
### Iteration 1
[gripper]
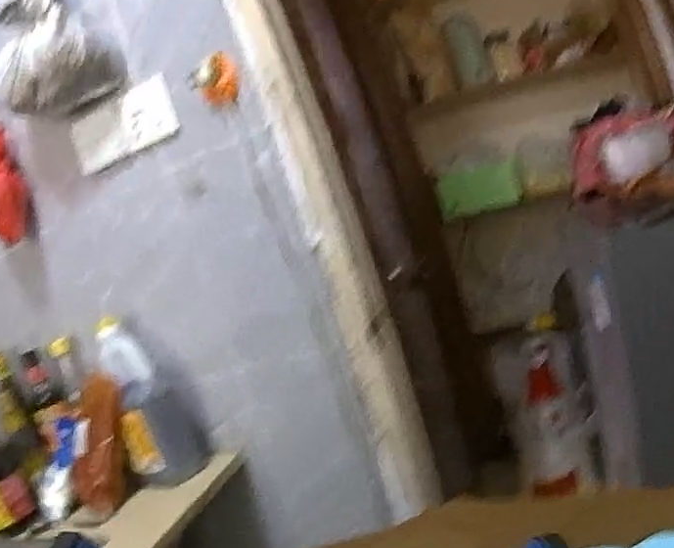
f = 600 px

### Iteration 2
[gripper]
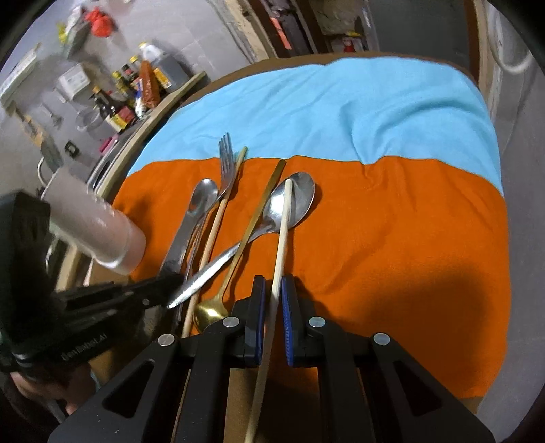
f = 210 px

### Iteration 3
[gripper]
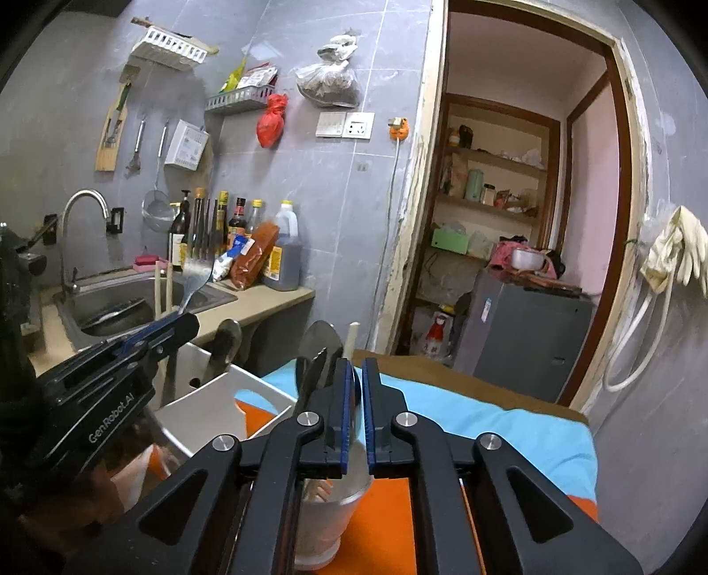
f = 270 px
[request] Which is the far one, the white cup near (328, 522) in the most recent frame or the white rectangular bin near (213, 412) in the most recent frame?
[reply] the white rectangular bin
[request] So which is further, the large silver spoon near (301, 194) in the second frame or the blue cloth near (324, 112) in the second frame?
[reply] the blue cloth
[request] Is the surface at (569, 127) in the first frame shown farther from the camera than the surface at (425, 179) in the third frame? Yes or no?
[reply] yes
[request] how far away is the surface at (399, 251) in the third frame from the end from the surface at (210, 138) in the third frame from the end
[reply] 73 centimeters
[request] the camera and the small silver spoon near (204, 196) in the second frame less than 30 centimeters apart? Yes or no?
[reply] yes
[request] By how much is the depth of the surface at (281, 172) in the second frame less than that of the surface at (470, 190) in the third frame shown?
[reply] 155 centimeters
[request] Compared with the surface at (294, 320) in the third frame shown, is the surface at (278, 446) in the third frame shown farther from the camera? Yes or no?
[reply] no
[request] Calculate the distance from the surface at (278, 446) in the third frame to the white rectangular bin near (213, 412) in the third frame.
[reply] 14 centimeters
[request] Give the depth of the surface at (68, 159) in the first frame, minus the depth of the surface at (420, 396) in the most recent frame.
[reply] 50 centimeters
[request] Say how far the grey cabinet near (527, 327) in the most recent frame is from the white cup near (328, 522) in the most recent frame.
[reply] 110 centimeters
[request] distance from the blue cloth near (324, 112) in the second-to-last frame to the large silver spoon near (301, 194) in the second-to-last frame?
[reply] 9 centimeters
